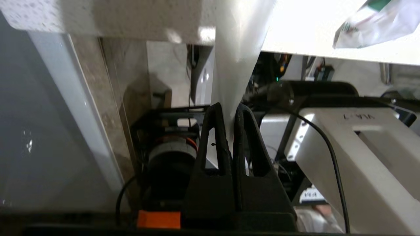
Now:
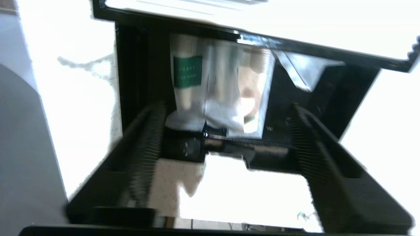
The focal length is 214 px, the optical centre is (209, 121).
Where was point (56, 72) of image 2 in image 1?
out of view
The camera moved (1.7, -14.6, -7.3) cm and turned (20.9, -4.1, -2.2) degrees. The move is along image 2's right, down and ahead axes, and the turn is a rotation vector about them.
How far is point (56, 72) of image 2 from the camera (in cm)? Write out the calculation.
Match in image 1: out of view, so can't triangulate
Depth ≈ 23.4 cm
